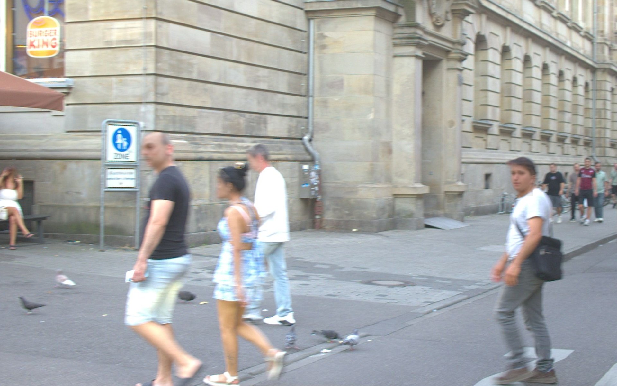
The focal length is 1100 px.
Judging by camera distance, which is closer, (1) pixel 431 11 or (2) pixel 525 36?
(1) pixel 431 11

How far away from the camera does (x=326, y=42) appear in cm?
2383

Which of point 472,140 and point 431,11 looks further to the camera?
point 472,140

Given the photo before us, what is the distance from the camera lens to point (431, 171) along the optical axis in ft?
81.2

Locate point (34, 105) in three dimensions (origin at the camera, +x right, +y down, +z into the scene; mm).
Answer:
(-4067, -1248, 16457)

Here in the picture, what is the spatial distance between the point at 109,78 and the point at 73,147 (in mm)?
1333

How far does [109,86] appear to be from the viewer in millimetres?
18615

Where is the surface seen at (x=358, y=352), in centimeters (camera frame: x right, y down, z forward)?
(45, 143, 968)

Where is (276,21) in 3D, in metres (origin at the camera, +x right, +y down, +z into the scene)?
(-0.59, -3.34, 22.08)

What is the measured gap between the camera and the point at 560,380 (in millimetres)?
7935

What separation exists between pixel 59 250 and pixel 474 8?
13.9m

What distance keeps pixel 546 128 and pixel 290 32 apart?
21.0 meters

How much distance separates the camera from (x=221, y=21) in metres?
19.9

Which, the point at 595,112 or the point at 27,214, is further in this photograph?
the point at 595,112

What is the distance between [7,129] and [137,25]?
10.7 ft

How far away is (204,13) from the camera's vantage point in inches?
761

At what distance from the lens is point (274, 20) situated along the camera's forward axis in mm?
21977

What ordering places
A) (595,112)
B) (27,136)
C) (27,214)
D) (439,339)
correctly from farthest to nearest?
(595,112), (27,136), (27,214), (439,339)

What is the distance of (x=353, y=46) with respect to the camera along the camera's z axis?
23583mm

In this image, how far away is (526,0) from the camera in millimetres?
38641

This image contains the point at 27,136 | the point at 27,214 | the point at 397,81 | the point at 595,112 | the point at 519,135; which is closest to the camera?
the point at 27,214

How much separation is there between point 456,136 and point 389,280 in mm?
12462

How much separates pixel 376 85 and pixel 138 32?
21.8 feet
